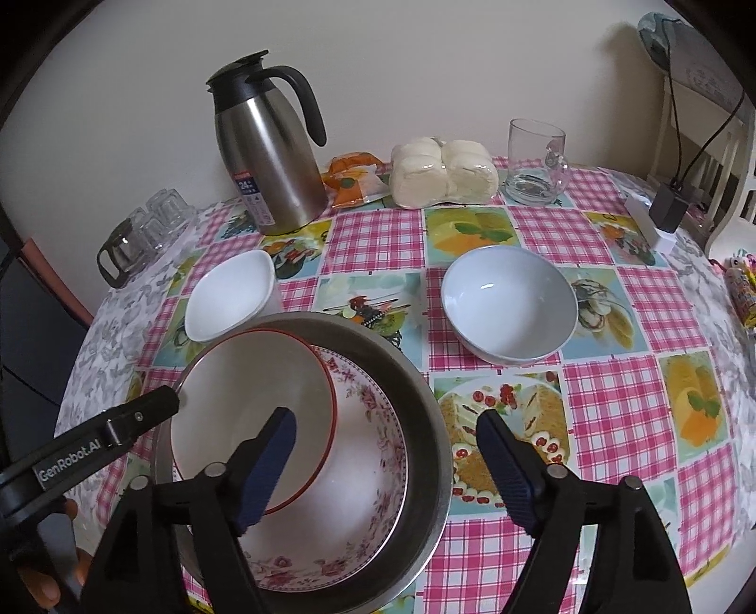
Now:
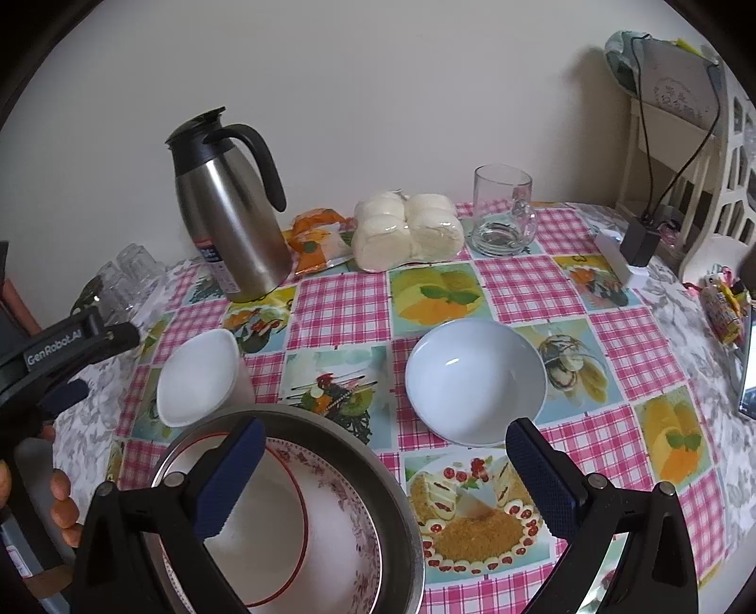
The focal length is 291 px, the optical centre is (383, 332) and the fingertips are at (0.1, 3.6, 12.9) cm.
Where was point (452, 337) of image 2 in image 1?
[487, 263]
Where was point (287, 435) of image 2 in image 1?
[320, 342]
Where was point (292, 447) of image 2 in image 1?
[324, 353]
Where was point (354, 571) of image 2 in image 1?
[375, 490]
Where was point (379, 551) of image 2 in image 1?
[406, 465]
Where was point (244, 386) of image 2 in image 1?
[277, 301]
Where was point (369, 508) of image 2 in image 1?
[399, 417]
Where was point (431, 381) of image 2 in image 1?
[465, 302]
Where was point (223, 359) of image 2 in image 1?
[257, 277]
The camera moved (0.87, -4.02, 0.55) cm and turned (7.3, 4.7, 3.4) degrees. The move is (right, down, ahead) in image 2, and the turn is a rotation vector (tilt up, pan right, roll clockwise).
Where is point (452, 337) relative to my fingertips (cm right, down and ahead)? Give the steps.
In image 1: (487, 263)
Lens distortion: too large to triangulate
Depth by eye ~ 25.2 cm
Right of the camera = (x - centre x) * depth / focal length = (452 - 383) * 25.2 / 291 = 6.0 cm
Down from the camera = (y - centre y) * depth / focal length = (337 - 332) * 25.2 / 291 = 0.4 cm
From the fingertips = (right, down, depth) - fingertips = (6.0, 0.4, 25.2) - (0.1, 3.6, 12.9) = (5.9, -3.2, 12.3) cm
Is that point where the fingertips would close? no
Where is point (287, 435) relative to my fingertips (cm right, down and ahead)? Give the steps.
In image 1: (320, 342)
Lens distortion: too large to triangulate
Depth by eye ~ 20.0 cm
Right of the camera ~ -7.2 cm
Down from the camera ~ 7.7 cm
From the fingertips = (right, down, depth) - fingertips = (-7.2, 7.7, 20.0) - (0.1, 3.6, 12.9) = (-7.3, 4.1, 7.1) cm
Is that point where the fingertips would close? no
